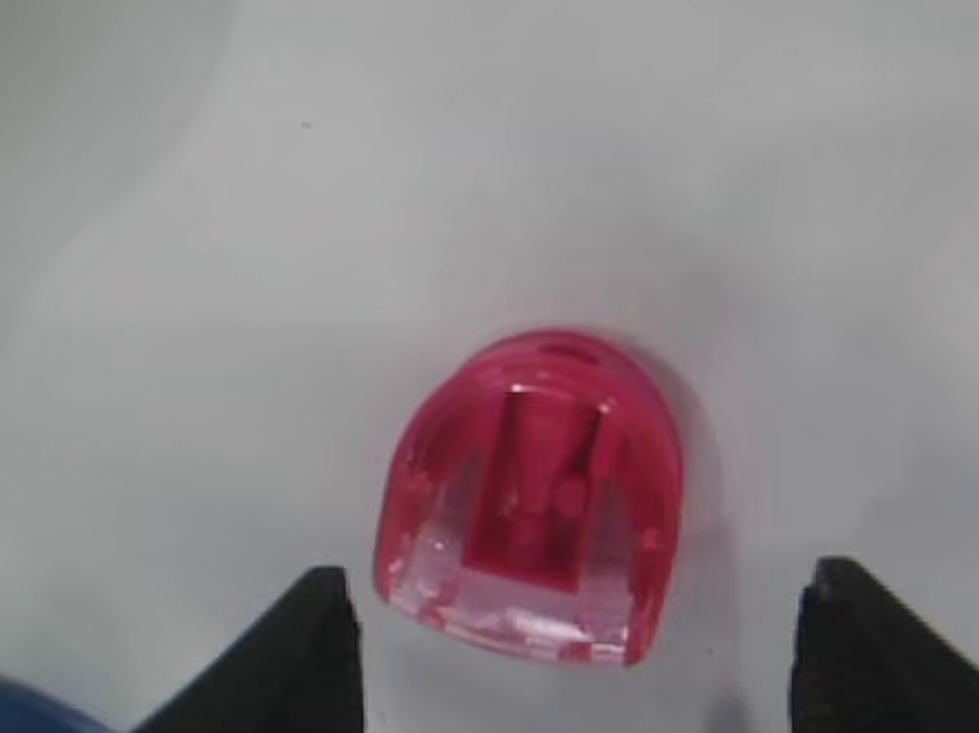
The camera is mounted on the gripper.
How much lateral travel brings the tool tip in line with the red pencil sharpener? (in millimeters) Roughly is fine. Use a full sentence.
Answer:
Relative to the jaws, the side-to-side position of the red pencil sharpener is 5 mm to the left.
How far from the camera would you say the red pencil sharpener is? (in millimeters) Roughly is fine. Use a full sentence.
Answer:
In this image, the depth of the red pencil sharpener is roughly 134 mm.
